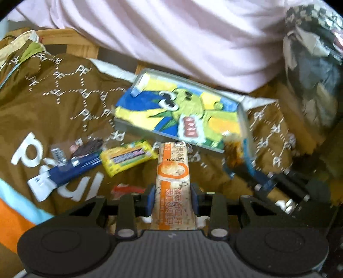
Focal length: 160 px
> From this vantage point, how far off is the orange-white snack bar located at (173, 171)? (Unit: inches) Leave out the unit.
6.3
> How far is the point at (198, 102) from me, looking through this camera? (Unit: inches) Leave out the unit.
18.5
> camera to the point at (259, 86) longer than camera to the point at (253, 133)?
yes
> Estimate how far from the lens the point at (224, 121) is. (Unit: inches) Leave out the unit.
18.0
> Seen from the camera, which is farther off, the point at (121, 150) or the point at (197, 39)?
point at (197, 39)
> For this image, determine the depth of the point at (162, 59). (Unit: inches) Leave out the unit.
17.0
